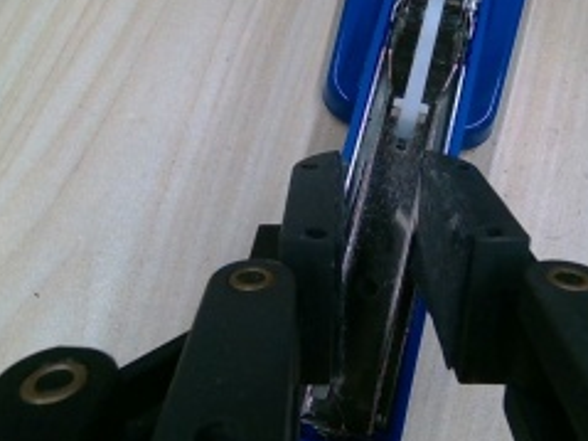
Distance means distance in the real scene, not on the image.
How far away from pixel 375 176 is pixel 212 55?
8.2cm

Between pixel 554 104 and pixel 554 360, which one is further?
pixel 554 104

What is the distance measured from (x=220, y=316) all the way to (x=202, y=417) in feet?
0.052

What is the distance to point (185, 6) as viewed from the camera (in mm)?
167

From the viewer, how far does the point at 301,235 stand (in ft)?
0.266

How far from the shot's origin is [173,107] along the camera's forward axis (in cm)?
15.8

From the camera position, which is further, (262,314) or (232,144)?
(232,144)

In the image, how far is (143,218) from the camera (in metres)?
0.149

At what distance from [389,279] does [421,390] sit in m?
0.047

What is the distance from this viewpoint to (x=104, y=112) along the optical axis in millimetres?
159

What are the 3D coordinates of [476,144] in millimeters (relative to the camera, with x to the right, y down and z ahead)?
(50, -21, 143)

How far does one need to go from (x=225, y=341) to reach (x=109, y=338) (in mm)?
86

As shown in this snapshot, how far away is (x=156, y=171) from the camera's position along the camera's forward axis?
0.152 m

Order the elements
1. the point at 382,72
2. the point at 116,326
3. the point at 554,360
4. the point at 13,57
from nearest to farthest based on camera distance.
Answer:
the point at 554,360, the point at 382,72, the point at 116,326, the point at 13,57

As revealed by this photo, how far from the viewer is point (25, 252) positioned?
0.486ft

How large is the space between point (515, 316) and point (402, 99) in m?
0.050

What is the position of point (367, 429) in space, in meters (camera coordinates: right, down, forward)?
(0.013, 0.037, 0.094)

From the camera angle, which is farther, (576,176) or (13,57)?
(13,57)

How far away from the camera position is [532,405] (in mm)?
72

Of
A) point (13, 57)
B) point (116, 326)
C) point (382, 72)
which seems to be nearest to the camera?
point (382, 72)

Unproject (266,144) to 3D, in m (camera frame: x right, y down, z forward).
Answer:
(-0.007, -0.022, 0.152)

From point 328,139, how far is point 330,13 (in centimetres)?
4.3

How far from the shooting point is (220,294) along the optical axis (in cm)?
7.2
